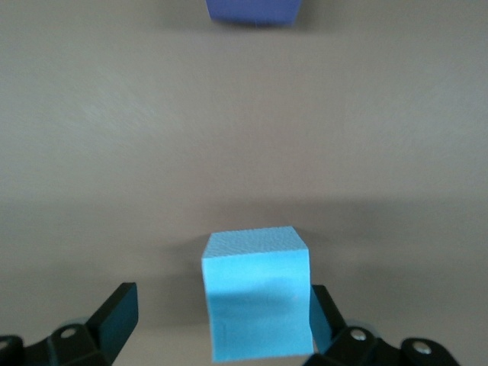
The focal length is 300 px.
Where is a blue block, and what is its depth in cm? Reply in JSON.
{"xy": [255, 11], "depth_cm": 18.4}
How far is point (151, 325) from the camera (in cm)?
22.5
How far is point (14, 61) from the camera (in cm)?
20.9
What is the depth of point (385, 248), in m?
0.224
